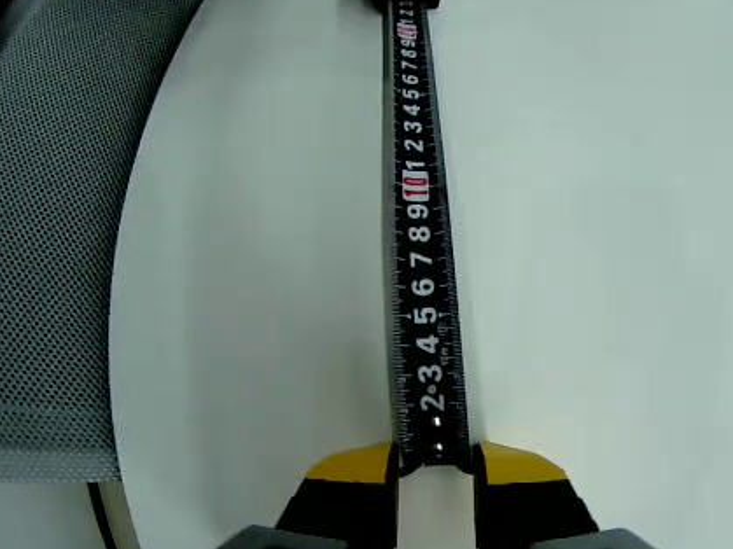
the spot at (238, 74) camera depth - 19.6 cm
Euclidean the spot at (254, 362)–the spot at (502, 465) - 10.6 cm
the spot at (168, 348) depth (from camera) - 16.0 cm
